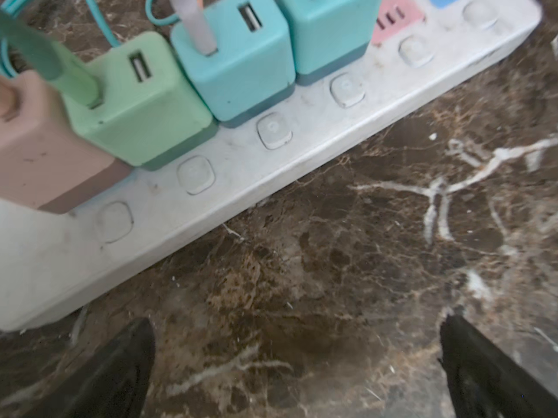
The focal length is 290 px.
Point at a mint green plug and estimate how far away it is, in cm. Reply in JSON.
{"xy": [141, 107], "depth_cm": 10.0}
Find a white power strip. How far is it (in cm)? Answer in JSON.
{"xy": [289, 142], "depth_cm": 14.0}
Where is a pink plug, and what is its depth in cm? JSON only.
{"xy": [20, 151], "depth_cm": 9.7}
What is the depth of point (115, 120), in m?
0.099
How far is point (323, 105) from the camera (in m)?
0.144
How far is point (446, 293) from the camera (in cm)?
14.6
